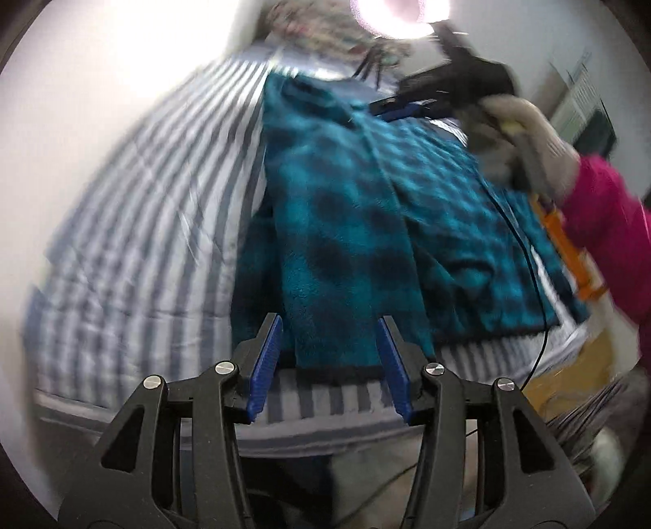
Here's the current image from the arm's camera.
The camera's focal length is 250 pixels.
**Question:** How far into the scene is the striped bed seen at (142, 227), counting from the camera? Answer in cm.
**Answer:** The depth is 16.9cm.

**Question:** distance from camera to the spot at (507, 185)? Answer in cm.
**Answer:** Around 15.3cm.

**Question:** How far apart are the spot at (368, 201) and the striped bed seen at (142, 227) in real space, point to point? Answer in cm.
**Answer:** Straight line: 21.8cm.

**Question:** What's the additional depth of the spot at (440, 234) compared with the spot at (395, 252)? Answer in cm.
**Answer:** Close to 5.8cm.

